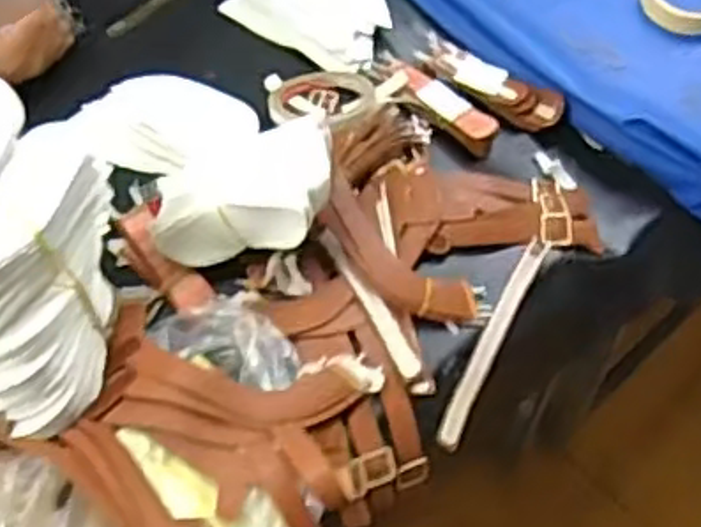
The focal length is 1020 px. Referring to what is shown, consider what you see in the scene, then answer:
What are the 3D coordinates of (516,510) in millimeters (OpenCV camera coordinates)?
(233, 345, 1438)

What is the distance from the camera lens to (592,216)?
0.893 m

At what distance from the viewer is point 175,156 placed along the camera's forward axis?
89.3cm

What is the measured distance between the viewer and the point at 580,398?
126.9 centimetres

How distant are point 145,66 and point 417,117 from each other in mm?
261

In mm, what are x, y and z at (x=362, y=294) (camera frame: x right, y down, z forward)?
(10, 25, 830)

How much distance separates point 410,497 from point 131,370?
725 millimetres

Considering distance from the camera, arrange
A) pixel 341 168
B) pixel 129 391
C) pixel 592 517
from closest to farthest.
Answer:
pixel 129 391 → pixel 341 168 → pixel 592 517

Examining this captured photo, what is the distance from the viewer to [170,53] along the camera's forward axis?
962 millimetres

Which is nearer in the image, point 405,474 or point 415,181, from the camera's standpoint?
point 405,474

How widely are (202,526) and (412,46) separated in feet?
1.631

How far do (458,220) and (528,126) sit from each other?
0.463 feet

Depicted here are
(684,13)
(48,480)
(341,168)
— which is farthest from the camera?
(684,13)

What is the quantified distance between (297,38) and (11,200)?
37.8 centimetres

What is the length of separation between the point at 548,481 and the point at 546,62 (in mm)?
719

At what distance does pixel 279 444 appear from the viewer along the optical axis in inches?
29.64

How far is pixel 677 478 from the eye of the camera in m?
1.502

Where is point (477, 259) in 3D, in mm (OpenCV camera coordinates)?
(108, -4, 865)

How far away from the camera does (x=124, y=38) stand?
0.972 m

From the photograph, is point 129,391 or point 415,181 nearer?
point 129,391

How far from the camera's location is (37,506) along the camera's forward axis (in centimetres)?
67.8

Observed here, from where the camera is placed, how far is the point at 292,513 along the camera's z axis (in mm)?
735

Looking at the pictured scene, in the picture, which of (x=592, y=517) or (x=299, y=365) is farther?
(x=592, y=517)
